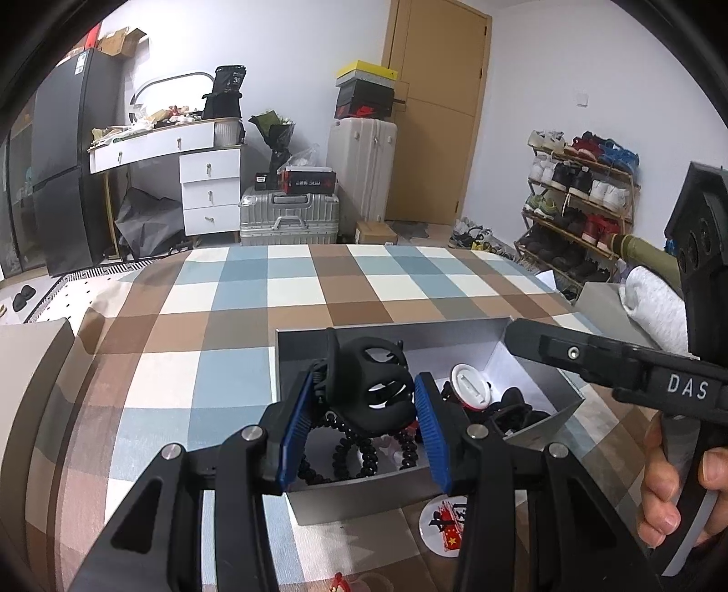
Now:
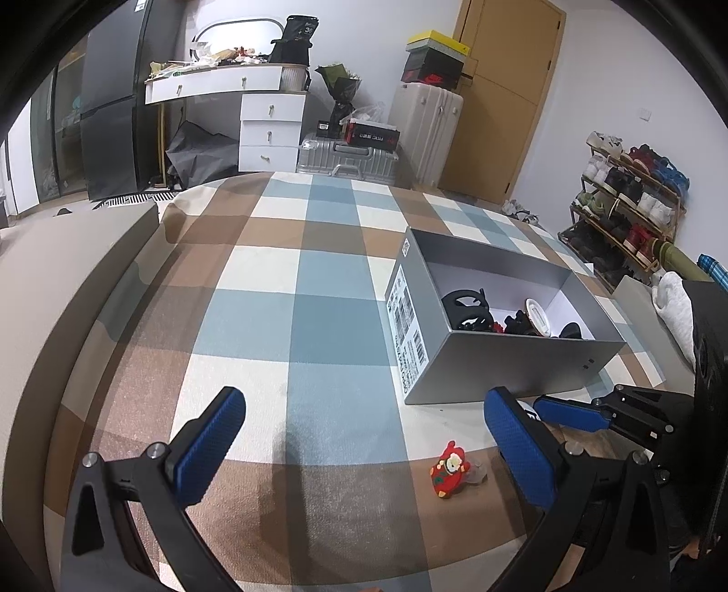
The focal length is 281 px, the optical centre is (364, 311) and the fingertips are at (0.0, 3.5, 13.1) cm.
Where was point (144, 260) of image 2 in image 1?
[66, 379]
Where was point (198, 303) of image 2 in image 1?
[109, 426]
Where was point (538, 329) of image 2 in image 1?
[469, 403]
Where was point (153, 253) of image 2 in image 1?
[73, 370]
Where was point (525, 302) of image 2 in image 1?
[452, 371]
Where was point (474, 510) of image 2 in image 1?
out of view
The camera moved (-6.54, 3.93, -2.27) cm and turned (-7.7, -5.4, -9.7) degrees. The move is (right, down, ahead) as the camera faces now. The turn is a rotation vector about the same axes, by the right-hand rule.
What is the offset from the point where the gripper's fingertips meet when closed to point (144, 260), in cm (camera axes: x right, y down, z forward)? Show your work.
Same point in image 1: (66, 379)
Lens distortion: too large to triangulate
Depth by eye ≈ 17.8 cm
Right of the camera ≈ -18.3 cm
Down from the camera ≈ -4.3 cm
From the fingertips = (right, down, depth) - fingertips = (-18.3, -4.3, 17.8) - (0.0, 3.5, 13.1) = (-18.3, -7.8, 4.7) cm
Between the fingers? no
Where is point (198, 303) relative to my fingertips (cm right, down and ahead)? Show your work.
Same point in image 1: (109, 426)
Lens distortion: too large to triangulate
Depth by eye ≈ 18.0 cm
Right of the camera ≈ -12.2 cm
Down from the camera ≈ -0.6 cm
From the fingertips = (right, down, depth) - fingertips = (-12.2, -0.6, 18.0) - (0.0, 3.5, 13.1) = (-12.2, -4.1, 4.9) cm
Between the fingers? no
